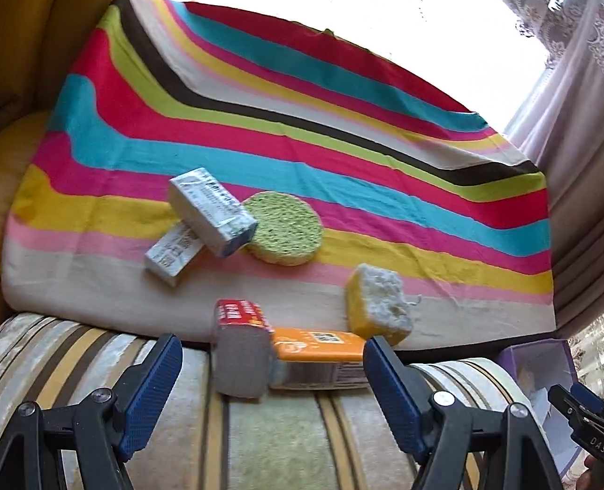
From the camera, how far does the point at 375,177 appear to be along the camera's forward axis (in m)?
0.409

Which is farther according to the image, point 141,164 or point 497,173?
point 497,173

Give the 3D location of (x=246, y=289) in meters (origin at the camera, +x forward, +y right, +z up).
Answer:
(0.216, -0.042, -0.034)

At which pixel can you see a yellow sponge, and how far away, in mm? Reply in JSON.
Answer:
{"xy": [380, 306], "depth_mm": 213}

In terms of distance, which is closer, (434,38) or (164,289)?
(164,289)

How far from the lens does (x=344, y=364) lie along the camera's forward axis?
0.156 meters

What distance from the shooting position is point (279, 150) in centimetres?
36.1

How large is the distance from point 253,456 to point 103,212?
22.1cm

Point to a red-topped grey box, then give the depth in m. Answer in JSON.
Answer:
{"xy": [241, 365], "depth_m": 0.131}

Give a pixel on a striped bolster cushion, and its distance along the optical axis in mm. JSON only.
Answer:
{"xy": [267, 452], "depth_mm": 111}

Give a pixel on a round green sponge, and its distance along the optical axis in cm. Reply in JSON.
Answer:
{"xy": [284, 231], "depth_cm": 24.8}

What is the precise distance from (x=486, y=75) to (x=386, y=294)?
78.8 centimetres

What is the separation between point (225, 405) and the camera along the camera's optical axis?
12.9 cm

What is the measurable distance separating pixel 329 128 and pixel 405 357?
1.265ft

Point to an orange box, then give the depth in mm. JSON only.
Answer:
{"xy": [319, 346], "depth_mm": 164}

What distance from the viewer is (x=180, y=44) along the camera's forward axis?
14.76 inches

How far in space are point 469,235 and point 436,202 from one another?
7.8 centimetres

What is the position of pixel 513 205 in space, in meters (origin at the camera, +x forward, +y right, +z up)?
(0.507, 0.467, 0.092)

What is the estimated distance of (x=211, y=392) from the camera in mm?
135

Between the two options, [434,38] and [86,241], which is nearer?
[86,241]

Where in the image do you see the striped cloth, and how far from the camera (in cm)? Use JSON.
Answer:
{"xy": [324, 133], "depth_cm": 44.6}

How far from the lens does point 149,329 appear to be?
0.169m

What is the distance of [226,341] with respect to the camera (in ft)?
0.428
